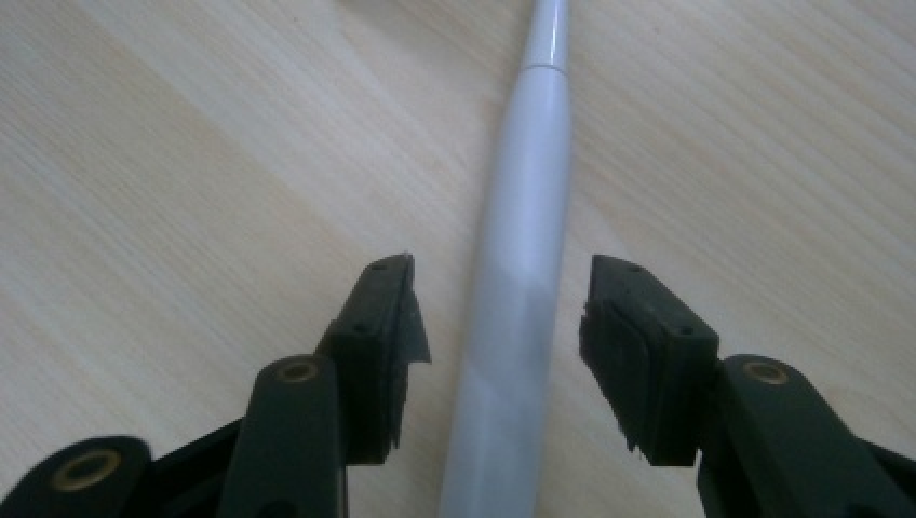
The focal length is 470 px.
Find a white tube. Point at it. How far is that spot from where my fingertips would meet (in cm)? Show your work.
Where the fingertips would meet: at (494, 286), depth ≈ 11.2 cm
White tube: at (497, 421), depth ≈ 12.9 cm
Ahead = object depth − fingertip depth = 12.9 − 11.2 = 1.7 cm
Right of the fingertips ≈ 0.2 cm
Down from the fingertips ≈ 3.9 cm
Total distance = √(ahead² + right² + down²) = √(1.7² + 0.2² + 3.9²) = 4.3 cm
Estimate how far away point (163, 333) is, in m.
0.147
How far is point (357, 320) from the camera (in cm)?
7.4
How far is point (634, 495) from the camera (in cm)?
14.4
